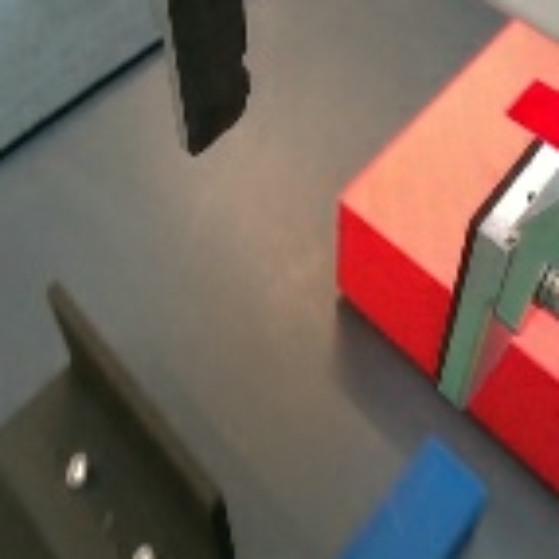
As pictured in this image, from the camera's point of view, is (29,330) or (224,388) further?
(29,330)

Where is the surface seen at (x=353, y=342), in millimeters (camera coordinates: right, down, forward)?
(40, 25, 324)

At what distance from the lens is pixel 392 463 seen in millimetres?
286

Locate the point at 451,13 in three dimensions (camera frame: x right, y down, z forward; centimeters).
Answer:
(13.3, -15.3, 48.0)

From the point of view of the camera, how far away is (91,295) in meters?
0.349

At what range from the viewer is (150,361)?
32.4 cm

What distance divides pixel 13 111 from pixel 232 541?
27.7 cm

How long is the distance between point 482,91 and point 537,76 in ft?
0.113

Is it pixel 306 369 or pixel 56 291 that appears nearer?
pixel 56 291

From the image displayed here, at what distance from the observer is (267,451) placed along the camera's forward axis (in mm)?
292

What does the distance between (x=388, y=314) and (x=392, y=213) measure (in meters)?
0.041

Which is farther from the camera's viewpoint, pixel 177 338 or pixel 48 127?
pixel 48 127

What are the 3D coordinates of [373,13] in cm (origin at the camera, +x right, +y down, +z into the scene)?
(7.3, -15.3, 48.2)

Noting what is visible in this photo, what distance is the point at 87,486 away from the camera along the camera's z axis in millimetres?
280

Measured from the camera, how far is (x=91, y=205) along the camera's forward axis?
38.7cm

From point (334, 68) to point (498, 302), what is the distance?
35.7 centimetres

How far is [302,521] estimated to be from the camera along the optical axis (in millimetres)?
273

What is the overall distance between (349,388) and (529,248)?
210 millimetres

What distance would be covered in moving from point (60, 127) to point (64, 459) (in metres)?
0.204

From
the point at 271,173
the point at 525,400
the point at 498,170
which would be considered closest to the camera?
the point at 525,400

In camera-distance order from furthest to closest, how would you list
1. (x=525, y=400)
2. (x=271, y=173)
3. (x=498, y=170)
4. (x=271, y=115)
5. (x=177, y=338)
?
(x=271, y=115) → (x=271, y=173) → (x=177, y=338) → (x=498, y=170) → (x=525, y=400)

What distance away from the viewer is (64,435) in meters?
0.294

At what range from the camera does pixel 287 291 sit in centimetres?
34.4
